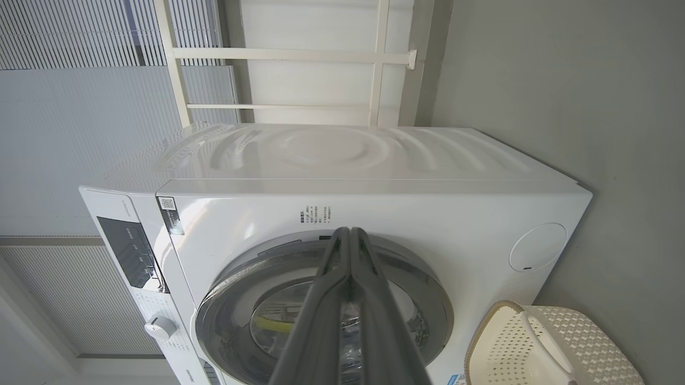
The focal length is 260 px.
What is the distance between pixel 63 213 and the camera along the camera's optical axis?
1301 millimetres

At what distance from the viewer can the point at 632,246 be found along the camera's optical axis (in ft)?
1.117

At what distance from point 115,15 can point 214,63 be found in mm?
408

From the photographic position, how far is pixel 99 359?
1.824 m

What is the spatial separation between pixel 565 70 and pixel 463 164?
0.245m

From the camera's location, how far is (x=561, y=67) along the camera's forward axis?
0.449 meters

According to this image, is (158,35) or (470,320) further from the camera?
(158,35)

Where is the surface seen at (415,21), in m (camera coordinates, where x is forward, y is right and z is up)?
(1.005, 0.276, 0.668)

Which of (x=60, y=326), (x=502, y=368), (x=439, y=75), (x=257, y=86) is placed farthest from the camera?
(x=60, y=326)

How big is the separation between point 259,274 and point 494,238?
0.360 m

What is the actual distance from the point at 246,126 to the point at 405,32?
82.9 centimetres

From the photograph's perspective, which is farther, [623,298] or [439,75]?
[439,75]

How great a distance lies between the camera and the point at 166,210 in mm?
369

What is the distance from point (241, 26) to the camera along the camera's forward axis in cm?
103.8

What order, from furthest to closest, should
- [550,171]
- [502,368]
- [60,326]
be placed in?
[60,326] > [502,368] > [550,171]

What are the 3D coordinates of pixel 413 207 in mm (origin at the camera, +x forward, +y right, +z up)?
(373, 99, -22)

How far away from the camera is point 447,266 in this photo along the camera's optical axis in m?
0.428

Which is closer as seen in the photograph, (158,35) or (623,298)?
(623,298)

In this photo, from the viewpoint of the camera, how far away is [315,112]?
3.776ft

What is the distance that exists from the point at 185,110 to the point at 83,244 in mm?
1115

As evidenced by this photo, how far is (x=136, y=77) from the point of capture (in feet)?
3.432

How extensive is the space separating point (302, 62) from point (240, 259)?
0.920 m

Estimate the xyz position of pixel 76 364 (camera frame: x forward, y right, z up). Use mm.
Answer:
(1767, -1980, -1276)
